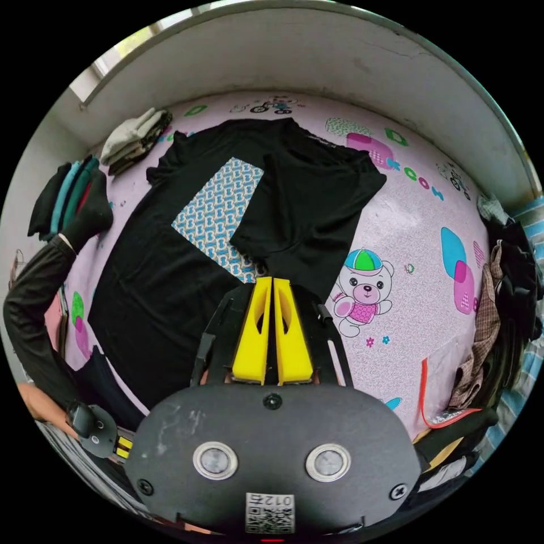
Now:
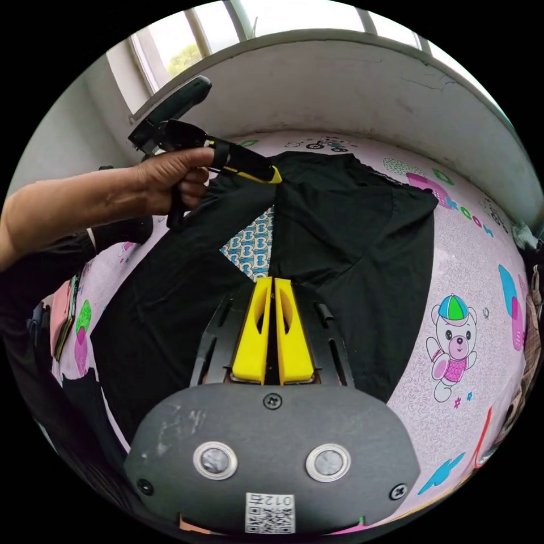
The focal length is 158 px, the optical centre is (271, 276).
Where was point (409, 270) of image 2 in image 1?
[316, 227]
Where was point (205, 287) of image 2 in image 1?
[165, 255]
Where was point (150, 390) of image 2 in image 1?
[142, 340]
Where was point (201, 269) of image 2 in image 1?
[160, 242]
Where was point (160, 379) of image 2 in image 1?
[147, 329]
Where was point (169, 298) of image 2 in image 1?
[142, 269]
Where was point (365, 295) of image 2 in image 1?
[273, 249]
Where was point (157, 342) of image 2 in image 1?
[140, 303]
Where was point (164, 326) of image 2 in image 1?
[142, 290]
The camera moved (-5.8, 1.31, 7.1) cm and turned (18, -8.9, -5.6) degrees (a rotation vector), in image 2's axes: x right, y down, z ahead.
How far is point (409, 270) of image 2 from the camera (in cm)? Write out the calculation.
Same point in image 1: (316, 227)
Lens distortion: too large to triangulate
Depth ≈ 14.0 cm
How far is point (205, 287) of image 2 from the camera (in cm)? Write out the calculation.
Same point in image 1: (165, 255)
Lens distortion: too large to triangulate
Depth ≈ 18.7 cm
